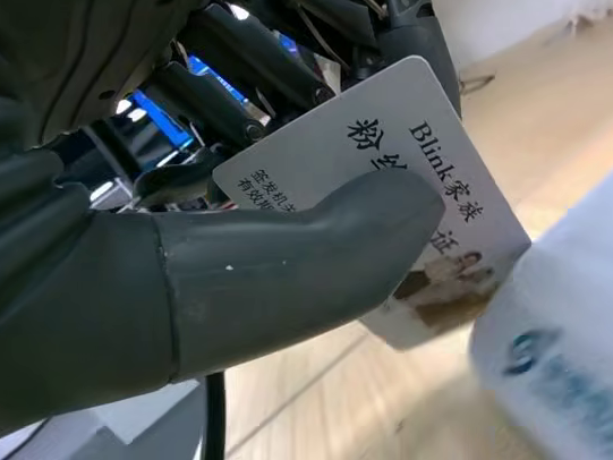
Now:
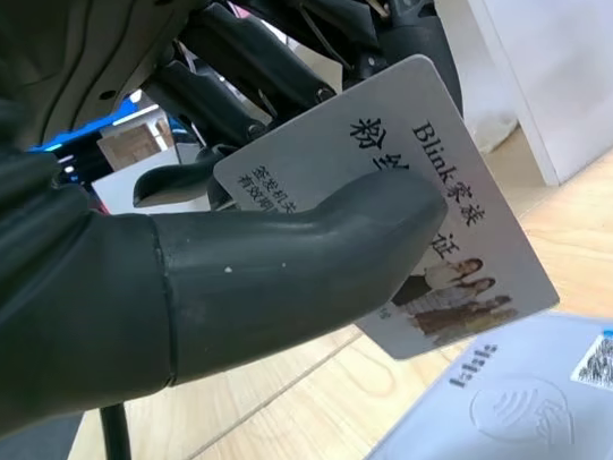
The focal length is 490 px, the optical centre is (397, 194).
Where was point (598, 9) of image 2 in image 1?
out of view
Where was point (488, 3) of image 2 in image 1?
out of view
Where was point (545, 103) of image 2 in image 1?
out of view
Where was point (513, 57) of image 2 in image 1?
out of view
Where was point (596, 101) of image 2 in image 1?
out of view
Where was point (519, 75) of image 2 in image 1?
out of view
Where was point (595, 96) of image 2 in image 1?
out of view
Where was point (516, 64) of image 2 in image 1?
out of view
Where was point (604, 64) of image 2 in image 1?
out of view
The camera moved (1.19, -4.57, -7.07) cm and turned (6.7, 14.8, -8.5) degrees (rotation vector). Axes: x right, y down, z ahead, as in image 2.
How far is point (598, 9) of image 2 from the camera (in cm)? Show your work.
Match in image 1: out of view, so can't triangulate
Estimated depth ~ 40.5 cm
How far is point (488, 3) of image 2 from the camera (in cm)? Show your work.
Match in image 1: out of view, so can't triangulate
Estimated depth ~ 35.5 cm
